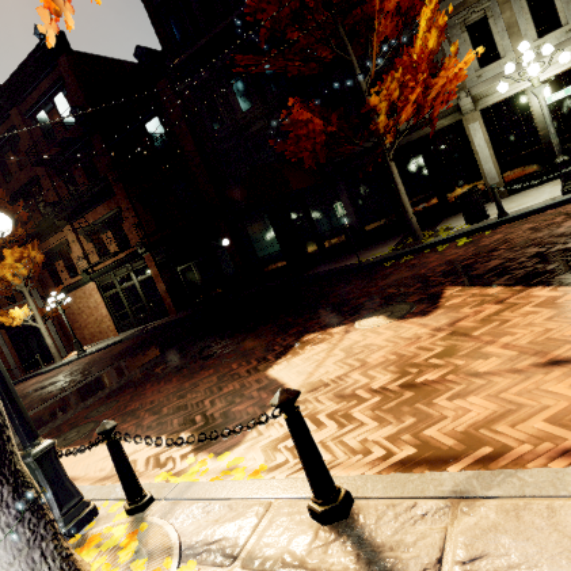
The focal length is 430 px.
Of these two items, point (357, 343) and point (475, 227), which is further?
point (475, 227)

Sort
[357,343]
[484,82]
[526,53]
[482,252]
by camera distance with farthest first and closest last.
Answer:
[484,82] → [526,53] → [482,252] → [357,343]

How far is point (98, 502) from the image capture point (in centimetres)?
423

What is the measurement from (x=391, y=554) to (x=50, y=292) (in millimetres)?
26373

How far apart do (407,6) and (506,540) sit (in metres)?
12.2

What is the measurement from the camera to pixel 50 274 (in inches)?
1044

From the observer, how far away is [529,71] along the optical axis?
33.5 ft

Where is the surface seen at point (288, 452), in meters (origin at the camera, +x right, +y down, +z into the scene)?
(0.01, 1.59, 4.11)

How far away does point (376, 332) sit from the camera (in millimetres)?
6693

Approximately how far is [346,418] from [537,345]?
1.96m

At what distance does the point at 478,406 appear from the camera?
369cm

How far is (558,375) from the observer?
12.2 ft

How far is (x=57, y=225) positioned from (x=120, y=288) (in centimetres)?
570

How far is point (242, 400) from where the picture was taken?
6.02 meters

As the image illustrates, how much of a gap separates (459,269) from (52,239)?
2437cm

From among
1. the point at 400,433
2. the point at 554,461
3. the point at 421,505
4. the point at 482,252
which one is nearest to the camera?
the point at 421,505

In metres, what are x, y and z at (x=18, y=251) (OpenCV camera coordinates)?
(-13.96, -1.74, 21.60)

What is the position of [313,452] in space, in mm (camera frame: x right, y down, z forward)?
(170, 1059, 2744)

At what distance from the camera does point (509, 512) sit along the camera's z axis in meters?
2.33

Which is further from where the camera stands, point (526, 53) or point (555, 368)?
point (526, 53)

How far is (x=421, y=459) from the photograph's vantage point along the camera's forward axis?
3281mm

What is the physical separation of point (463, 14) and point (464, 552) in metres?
16.2

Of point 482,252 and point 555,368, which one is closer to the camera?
point 555,368
